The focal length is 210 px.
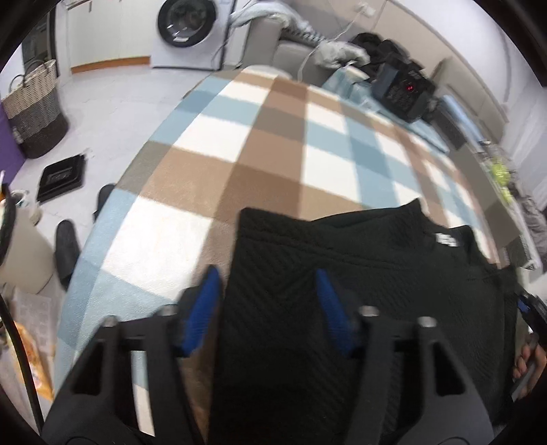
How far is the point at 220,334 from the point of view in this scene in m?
0.115

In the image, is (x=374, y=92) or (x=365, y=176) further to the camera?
(x=374, y=92)

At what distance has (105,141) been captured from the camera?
2.718 feet

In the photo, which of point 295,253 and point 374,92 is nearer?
point 295,253

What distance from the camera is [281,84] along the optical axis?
0.360 m

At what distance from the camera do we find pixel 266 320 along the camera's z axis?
12.3 cm

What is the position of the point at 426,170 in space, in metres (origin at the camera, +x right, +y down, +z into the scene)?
(0.324, -0.092, 0.333)

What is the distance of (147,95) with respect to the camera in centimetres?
112.2

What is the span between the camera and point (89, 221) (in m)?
0.602

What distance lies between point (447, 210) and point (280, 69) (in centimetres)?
146.7

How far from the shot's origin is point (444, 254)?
0.208 m

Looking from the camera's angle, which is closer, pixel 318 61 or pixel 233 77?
pixel 233 77

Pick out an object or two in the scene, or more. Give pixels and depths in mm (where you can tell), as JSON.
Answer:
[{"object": "laundry basket", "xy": [34, 106]}, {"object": "checked tablecloth", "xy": [273, 136], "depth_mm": 247}, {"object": "washing machine", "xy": [188, 30]}]

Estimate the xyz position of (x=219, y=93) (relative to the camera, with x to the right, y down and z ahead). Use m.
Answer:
(-0.077, -0.195, 0.289)

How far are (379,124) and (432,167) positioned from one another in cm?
15.6

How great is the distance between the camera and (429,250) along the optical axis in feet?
0.660

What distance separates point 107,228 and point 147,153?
0.301 feet

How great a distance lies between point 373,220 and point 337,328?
0.487 ft
